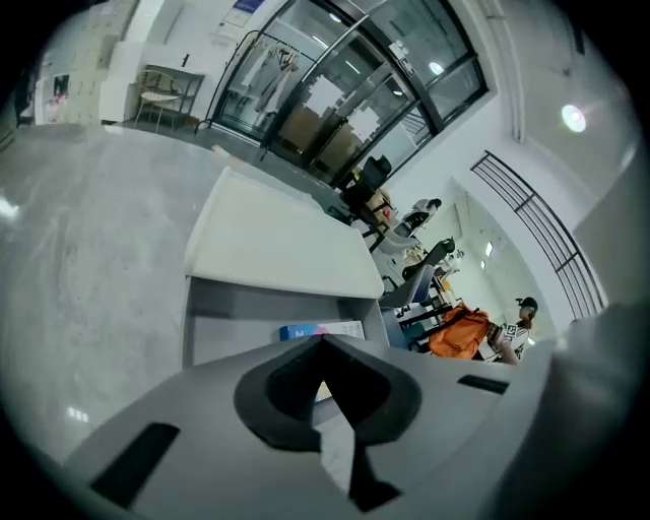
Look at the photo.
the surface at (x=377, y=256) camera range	2.7 meters
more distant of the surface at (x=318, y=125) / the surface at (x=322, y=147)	the surface at (x=322, y=147)
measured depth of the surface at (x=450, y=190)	3.1 meters
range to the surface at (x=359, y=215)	1.8 meters
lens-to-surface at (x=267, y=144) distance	2.1 meters
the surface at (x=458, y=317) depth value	0.7 meters
